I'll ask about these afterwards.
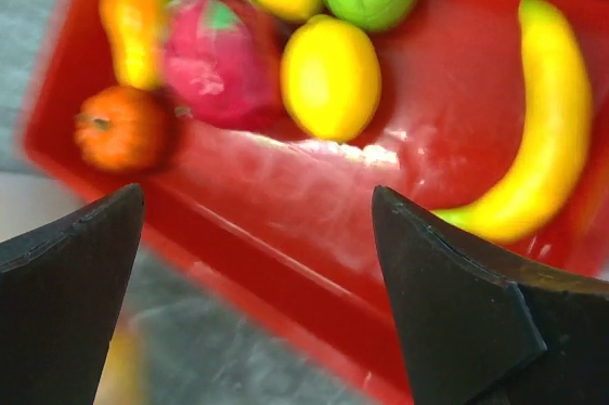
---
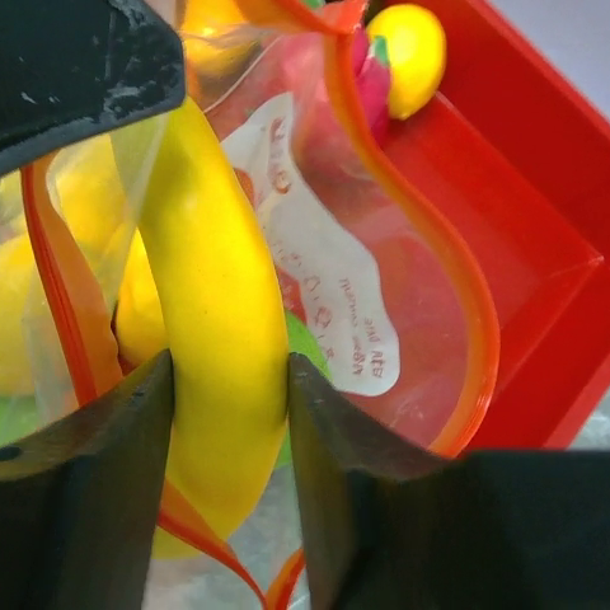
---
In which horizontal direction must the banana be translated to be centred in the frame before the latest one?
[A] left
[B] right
[A]
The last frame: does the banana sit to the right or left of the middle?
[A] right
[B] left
[B]
